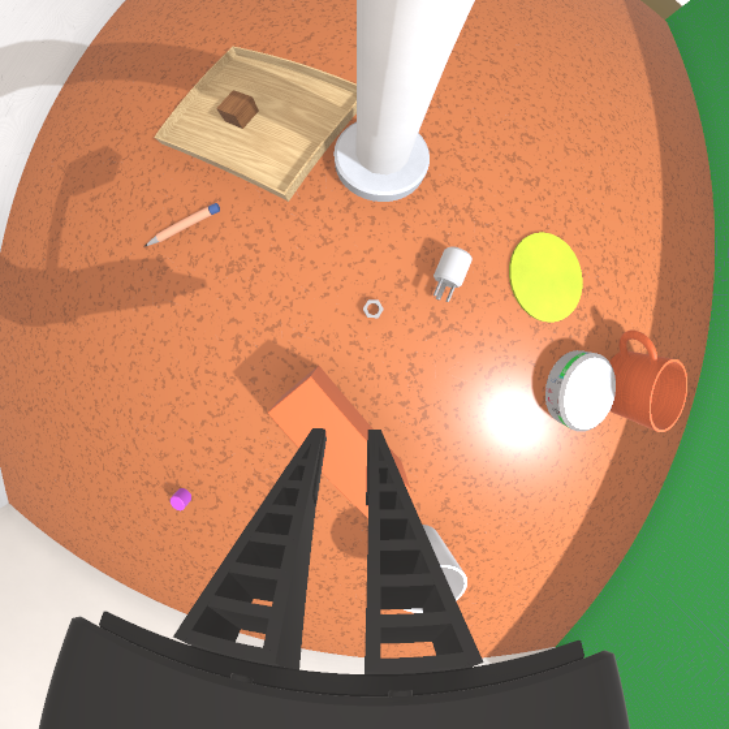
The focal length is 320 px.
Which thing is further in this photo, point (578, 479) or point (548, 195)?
point (578, 479)

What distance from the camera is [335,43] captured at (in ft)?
0.811

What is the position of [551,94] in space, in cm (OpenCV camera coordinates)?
(23.8, -34.4, 26.1)

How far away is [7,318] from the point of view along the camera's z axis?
0.274 metres

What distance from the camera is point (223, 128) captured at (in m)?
0.258

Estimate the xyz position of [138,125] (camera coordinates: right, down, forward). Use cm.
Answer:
(-27.7, -29.3, 25.1)

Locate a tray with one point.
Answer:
[277, 123]

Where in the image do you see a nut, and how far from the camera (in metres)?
(375, 302), 0.286 metres

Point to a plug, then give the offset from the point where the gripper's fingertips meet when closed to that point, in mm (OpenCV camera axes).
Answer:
(451, 270), offset (81, -109, 133)

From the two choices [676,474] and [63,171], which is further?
[676,474]

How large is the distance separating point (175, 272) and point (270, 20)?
1.188 feet

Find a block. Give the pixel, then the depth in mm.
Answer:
[340, 431], 249 mm

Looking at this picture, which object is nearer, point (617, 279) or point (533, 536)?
point (617, 279)

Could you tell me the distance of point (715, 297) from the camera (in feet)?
0.981

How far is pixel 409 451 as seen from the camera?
0.317 m

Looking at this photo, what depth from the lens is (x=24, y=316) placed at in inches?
10.90

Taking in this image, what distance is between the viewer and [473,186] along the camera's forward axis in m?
0.280

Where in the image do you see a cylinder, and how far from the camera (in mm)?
(180,499), 296 mm

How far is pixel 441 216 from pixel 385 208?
55 mm

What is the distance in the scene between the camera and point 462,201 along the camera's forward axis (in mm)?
283

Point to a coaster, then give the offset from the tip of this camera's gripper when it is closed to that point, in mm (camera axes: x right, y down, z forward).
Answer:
[546,277], offset (195, -118, 162)

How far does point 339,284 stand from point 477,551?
350 mm

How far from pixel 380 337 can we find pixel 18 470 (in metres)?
0.653
